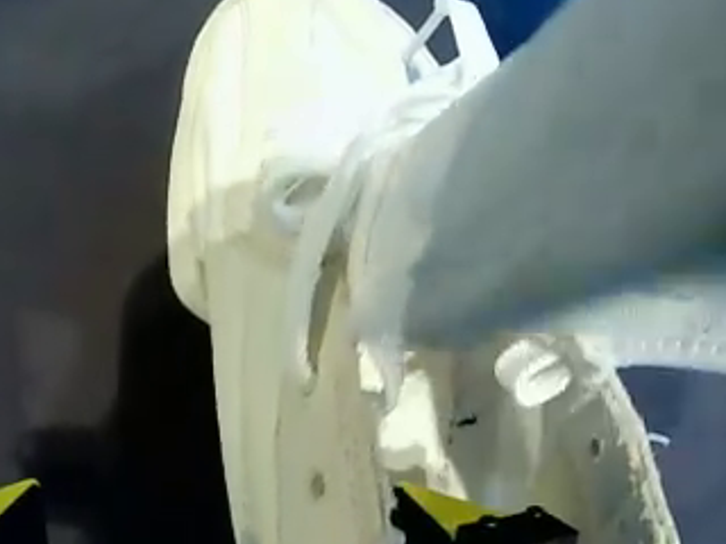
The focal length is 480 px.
Let me know the depth of the spot at (468, 533). In metres, please. Leave out the unit. 0.07
Let me know the depth of the spot at (441, 531). In metres, please. Leave out the unit. 0.08
Let me know the depth of the spot at (205, 359). In metres, please. Leave out the unit. 0.15
Let me know the depth of the spot at (139, 130). In metres, please. Leave out the unit. 0.16
Let me know the depth of the spot at (134, 202). In metres, please. Leave out the unit. 0.16
Let me know the depth of the spot at (178, 343). In metres, please. Leave out the unit. 0.15
